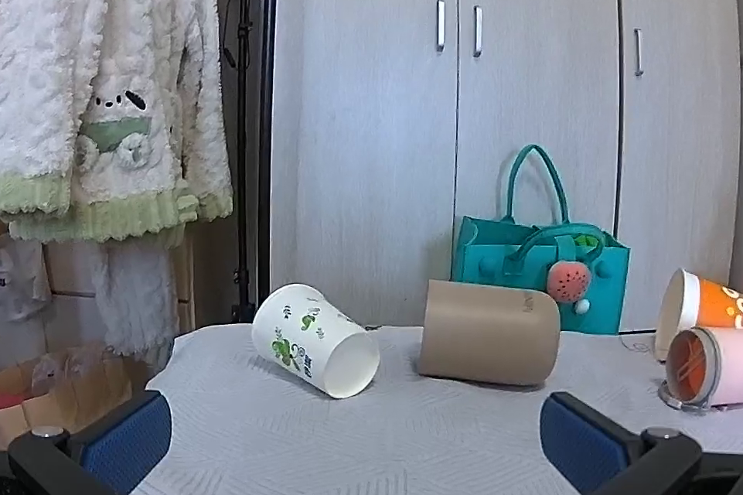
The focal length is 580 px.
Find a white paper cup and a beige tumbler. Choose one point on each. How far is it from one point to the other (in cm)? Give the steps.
White paper cup: pixel (301, 333), depth ~ 41.1 cm
Beige tumbler: pixel (482, 333), depth ~ 41.7 cm
Offset across the image ~ 13.2 cm
Depth offset = 41.7 - 41.1 = 0.6 cm
Straight-line distance = sqrt(offset across the image**2 + depth offset**2) = sqrt(13.2**2 + 0.6**2) = 13.2 cm
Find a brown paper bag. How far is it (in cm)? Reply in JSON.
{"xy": [82, 400], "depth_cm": 95.0}
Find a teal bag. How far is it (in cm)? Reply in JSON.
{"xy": [499, 254], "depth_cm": 89.3}
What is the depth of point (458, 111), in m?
1.05
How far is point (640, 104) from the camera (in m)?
1.07
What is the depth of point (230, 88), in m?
1.25
